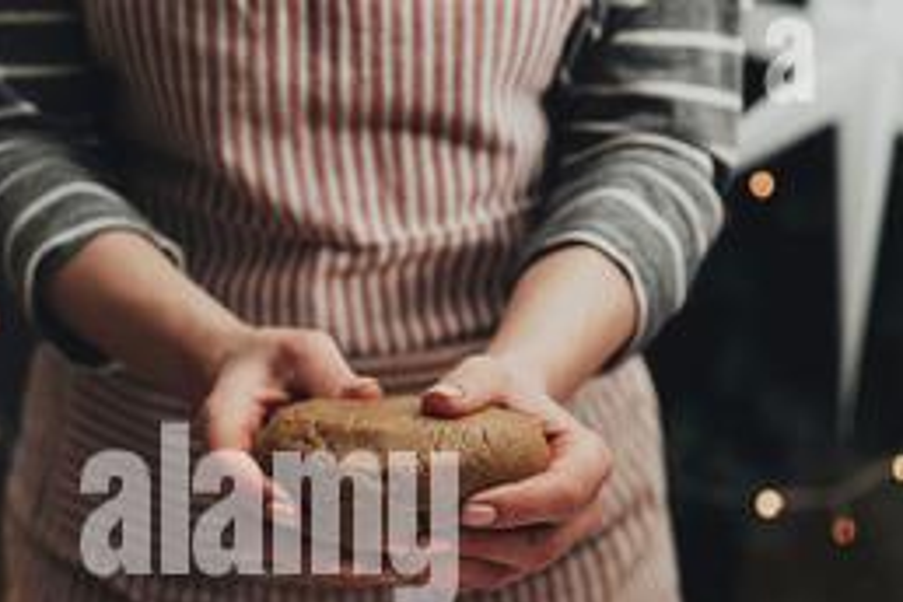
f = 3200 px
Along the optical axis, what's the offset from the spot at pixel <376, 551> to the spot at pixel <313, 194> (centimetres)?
Around 43 cm.

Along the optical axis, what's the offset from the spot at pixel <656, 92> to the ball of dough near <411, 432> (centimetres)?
Around -43 cm.

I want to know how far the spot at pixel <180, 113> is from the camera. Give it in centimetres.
Around 195 cm.

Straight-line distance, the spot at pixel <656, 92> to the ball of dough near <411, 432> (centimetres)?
Around 51 cm.

